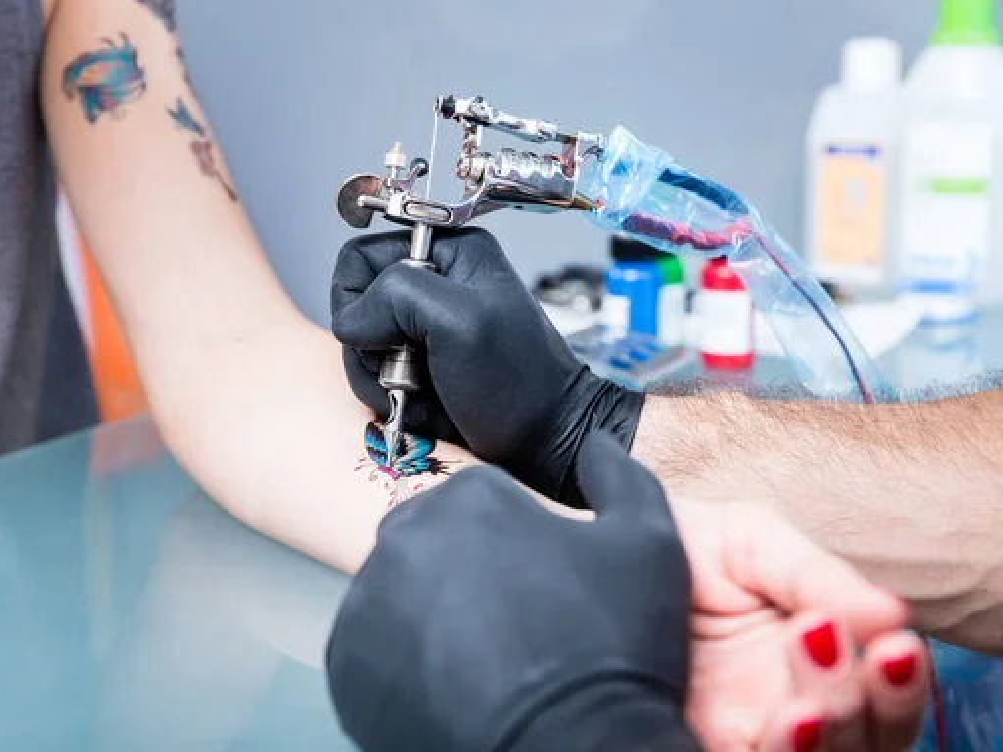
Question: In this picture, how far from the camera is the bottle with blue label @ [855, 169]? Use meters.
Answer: 1.27

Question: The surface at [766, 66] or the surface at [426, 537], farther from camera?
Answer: surface at [766, 66]

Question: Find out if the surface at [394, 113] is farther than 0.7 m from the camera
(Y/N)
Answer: Y

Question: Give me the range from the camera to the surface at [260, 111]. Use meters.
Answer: 1.52

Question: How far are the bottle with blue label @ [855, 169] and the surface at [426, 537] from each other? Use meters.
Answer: 0.69

